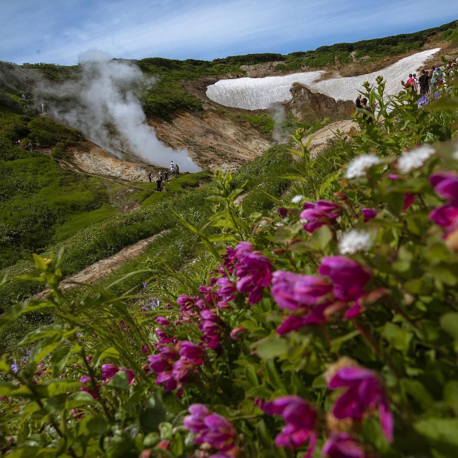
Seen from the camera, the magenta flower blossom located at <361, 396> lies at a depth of 5.4 in.
